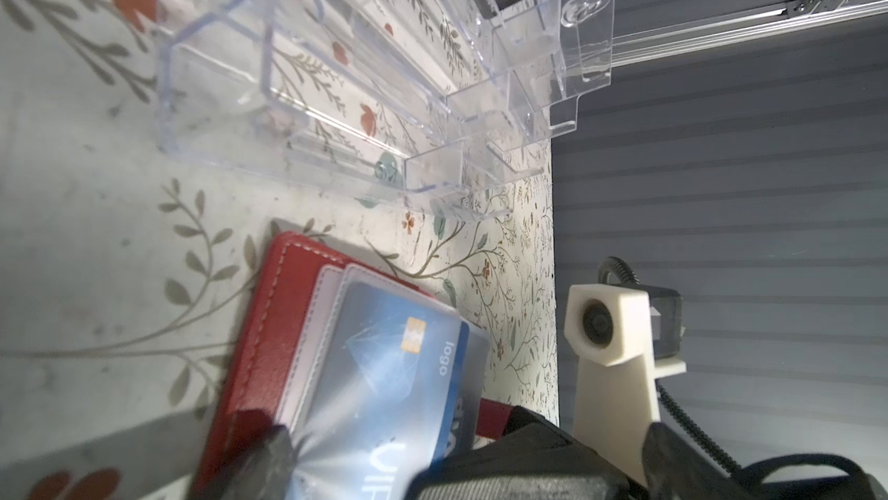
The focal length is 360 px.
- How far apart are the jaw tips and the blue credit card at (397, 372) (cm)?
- 3.6 cm.
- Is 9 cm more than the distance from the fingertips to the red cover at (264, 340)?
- Yes.
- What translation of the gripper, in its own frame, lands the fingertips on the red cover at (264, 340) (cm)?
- Left: 5.0 cm, up: 2.6 cm, forward: 0.7 cm.
